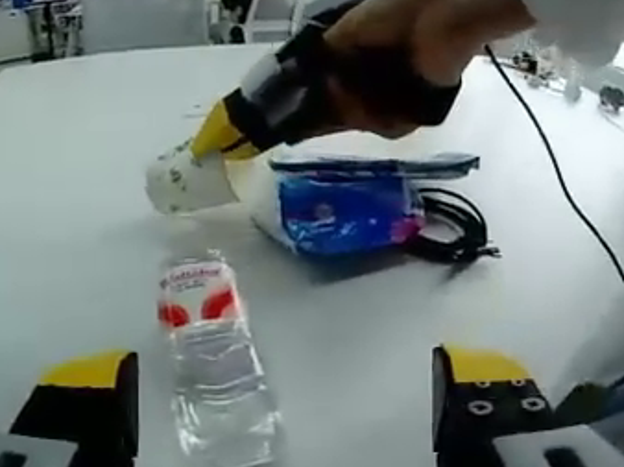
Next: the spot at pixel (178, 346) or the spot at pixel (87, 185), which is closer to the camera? spot at pixel (178, 346)
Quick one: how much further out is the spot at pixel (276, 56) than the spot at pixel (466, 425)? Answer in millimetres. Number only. 159
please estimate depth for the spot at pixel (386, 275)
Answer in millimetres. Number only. 321
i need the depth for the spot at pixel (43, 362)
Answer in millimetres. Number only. 202
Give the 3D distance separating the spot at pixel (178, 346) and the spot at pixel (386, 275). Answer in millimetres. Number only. 189
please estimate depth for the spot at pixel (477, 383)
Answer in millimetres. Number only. 89
